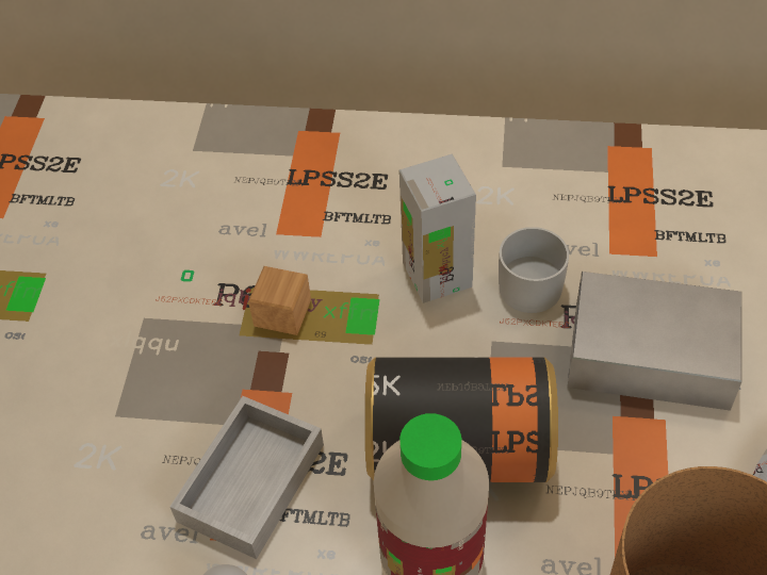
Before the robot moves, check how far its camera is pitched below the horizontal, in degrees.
53
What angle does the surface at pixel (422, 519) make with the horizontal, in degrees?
59
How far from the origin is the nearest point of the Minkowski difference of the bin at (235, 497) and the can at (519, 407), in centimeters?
3.0
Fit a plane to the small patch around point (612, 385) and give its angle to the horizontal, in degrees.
90
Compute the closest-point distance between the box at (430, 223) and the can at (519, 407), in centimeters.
7.6
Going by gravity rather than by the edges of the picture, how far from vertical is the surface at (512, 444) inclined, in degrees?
37
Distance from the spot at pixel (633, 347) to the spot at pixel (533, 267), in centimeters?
10.5
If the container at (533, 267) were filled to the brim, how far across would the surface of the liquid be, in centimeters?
4.3
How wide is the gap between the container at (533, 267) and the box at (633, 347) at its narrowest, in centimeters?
1.0
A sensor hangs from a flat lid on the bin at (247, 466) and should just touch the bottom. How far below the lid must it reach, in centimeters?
1.6
